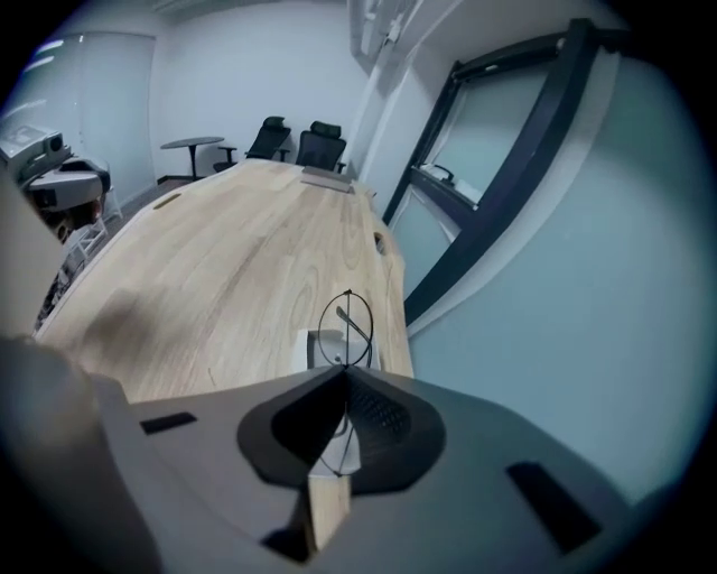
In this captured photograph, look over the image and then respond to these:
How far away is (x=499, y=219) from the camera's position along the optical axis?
0.404 m

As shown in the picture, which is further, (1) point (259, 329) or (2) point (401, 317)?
(2) point (401, 317)

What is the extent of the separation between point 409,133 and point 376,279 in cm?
122.9

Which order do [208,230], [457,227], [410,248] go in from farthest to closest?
1. [410,248]
2. [457,227]
3. [208,230]

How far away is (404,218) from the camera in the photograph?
1.205m

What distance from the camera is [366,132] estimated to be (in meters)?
1.382

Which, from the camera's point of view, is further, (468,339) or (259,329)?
(468,339)

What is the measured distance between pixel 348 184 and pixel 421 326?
752 mm

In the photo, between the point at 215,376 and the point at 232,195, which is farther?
the point at 232,195

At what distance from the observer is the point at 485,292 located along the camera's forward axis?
494 millimetres

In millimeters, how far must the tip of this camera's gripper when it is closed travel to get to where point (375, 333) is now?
167

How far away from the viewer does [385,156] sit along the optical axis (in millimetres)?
1031

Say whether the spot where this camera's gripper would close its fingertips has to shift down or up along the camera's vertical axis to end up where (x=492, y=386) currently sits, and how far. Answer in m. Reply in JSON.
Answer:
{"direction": "down", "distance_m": 0.247}

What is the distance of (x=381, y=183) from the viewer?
1180 millimetres

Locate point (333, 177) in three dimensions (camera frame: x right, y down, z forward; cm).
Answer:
(-8.8, -49.2, 68.2)

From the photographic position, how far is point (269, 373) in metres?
0.176

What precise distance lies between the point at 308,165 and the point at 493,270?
197.0 centimetres

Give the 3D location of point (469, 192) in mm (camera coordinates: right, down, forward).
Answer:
(531, -428, 615)

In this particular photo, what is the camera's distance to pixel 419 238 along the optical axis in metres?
0.952

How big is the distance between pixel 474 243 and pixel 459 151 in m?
0.651

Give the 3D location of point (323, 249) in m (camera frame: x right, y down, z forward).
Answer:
(-0.067, -0.084, 0.372)

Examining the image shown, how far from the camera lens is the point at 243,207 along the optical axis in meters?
0.393

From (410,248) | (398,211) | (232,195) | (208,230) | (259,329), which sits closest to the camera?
(259,329)

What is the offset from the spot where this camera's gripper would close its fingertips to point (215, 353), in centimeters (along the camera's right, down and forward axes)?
(-16.1, 2.9, 5.9)

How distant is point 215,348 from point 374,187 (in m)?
1.384

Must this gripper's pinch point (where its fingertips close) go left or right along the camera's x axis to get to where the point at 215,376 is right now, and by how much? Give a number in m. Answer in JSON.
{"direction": "left", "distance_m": 0.151}

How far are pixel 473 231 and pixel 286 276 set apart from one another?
22.50 inches
